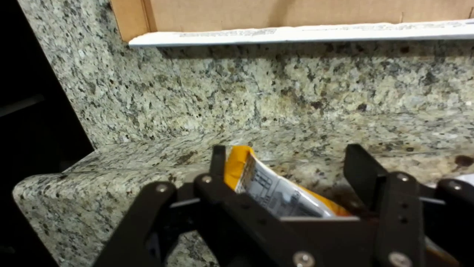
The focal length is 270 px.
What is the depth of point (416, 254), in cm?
7.1
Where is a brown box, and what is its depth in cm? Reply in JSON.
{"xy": [143, 16], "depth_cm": 27.7}
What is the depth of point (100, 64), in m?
0.334
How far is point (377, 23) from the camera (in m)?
0.214
